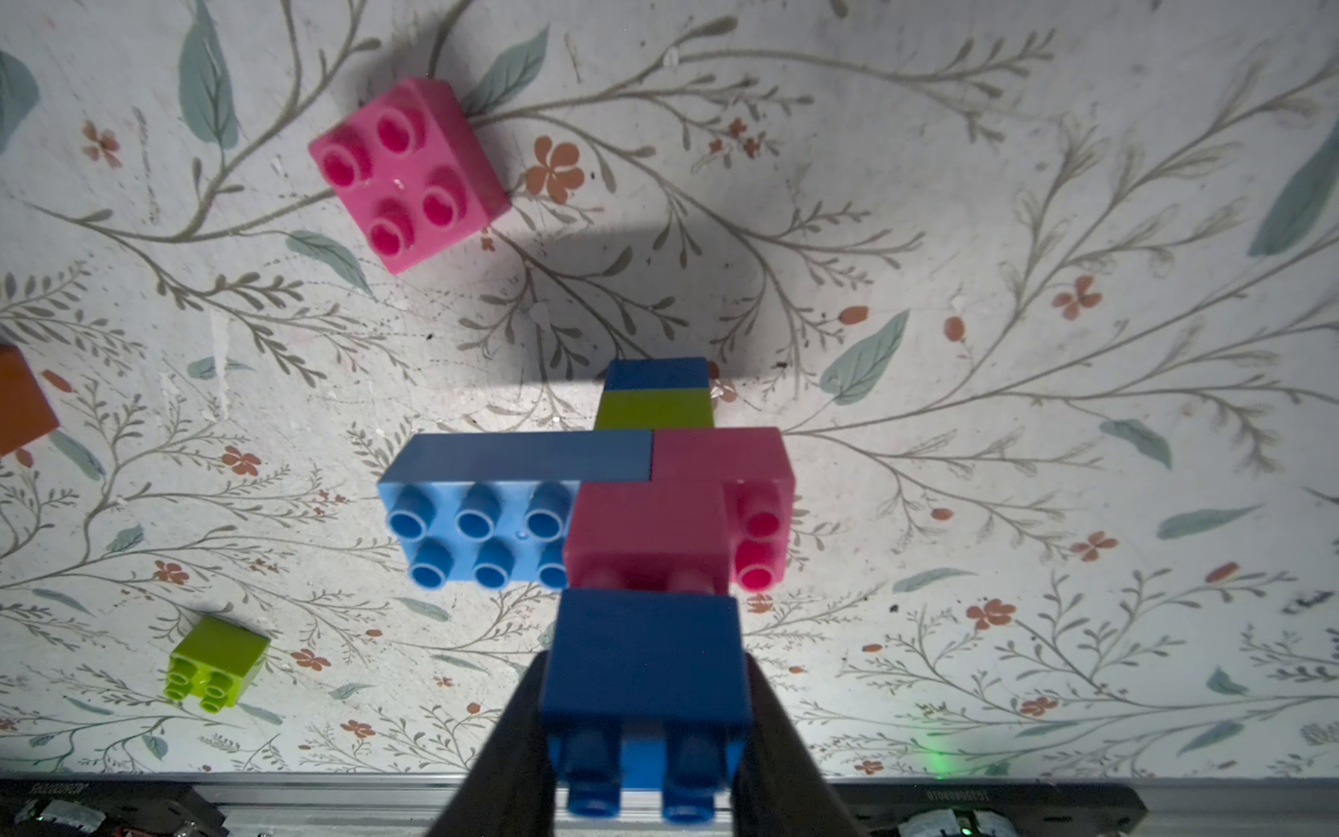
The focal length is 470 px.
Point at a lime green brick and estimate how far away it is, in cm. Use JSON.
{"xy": [220, 652], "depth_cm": 22.3}
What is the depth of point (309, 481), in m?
0.185
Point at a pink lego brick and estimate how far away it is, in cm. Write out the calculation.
Pixel: (402, 161)
Edge pixels: (346, 207), (475, 137)
Size in pixels = √((475 − 346)² + (207 − 137)²) = 147 px
Physical size ≈ 3.5 cm
Depth = focal length × physical size ÷ size in pixels = 470 × 3.5 ÷ 147 = 11.2 cm
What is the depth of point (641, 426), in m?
0.124
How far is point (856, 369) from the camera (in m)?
0.151
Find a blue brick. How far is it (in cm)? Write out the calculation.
Pixel: (644, 702)
Edge pixels: (541, 700), (750, 711)
Size in pixels = √((750 − 541)² + (711 − 700)²) = 209 px
Physical size ≈ 3.1 cm
Depth = focal length × physical size ÷ size in pixels = 470 × 3.1 ÷ 209 = 7.0 cm
